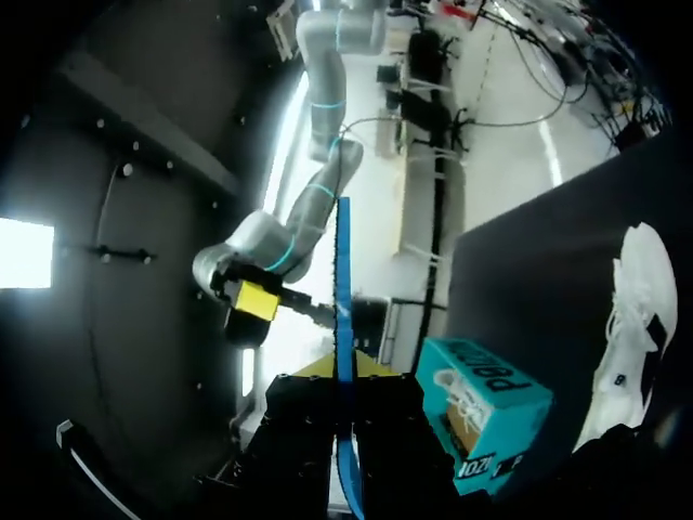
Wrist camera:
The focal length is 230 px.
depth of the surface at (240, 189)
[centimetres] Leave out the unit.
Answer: 309.4
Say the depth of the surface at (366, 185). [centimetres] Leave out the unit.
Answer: 318.6
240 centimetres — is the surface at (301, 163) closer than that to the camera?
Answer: no
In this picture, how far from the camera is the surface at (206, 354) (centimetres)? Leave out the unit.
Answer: 285.9
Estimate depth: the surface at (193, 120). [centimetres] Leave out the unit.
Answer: 186.2
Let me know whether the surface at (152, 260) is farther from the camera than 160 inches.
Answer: no
